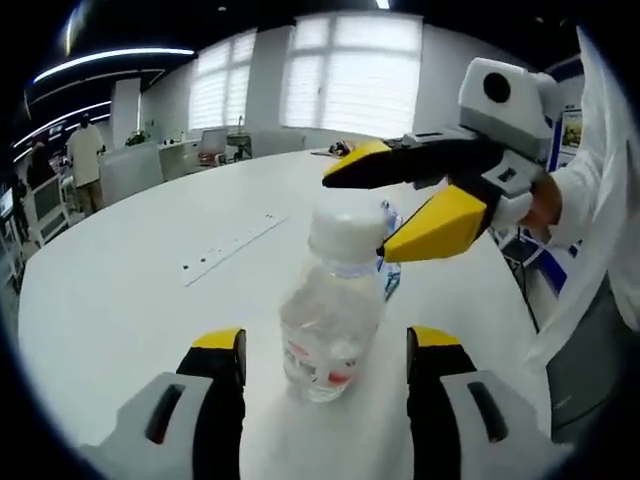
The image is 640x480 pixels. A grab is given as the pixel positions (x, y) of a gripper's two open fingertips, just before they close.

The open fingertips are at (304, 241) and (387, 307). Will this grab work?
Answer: Yes

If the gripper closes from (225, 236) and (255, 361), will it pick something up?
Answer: No

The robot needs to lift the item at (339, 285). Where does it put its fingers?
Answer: [[305, 243], [390, 304]]

